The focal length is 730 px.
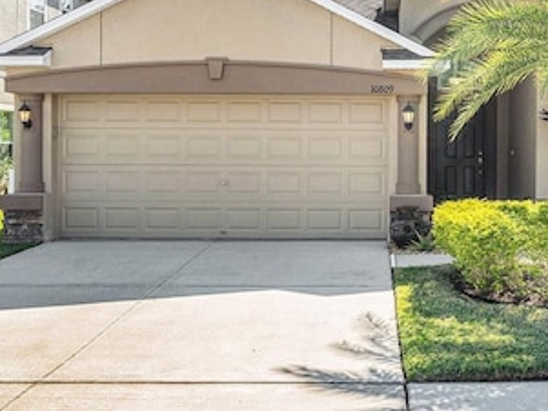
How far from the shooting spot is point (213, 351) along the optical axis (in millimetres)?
6567

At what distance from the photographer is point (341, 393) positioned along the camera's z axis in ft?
17.6

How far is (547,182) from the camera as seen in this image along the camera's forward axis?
1266cm

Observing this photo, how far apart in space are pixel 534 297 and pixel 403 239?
4.13 meters

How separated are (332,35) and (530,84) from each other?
4202 mm

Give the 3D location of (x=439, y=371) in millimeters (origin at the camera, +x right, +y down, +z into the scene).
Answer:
(1277, 1284, 5585)

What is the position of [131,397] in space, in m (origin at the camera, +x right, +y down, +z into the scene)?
(-0.98, 1.36, 5.55)

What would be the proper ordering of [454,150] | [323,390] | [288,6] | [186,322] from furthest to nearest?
[454,150] → [288,6] → [186,322] → [323,390]

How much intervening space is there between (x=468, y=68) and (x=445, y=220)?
238 centimetres

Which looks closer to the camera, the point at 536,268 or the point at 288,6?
the point at 536,268

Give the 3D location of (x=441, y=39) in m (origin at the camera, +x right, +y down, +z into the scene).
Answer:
(3.46, -3.46, 14.65)

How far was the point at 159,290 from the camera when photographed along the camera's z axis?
29.9 ft

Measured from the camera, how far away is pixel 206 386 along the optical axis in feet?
18.7

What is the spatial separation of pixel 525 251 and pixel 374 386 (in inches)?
121

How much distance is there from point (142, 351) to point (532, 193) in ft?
28.5

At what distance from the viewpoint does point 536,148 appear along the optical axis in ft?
41.8

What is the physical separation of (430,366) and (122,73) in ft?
27.4

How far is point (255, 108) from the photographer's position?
1261 centimetres

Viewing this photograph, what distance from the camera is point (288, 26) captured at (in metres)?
11.9

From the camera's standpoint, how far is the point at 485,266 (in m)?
7.88

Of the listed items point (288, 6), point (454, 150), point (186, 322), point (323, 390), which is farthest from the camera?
point (454, 150)

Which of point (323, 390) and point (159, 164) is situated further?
point (159, 164)
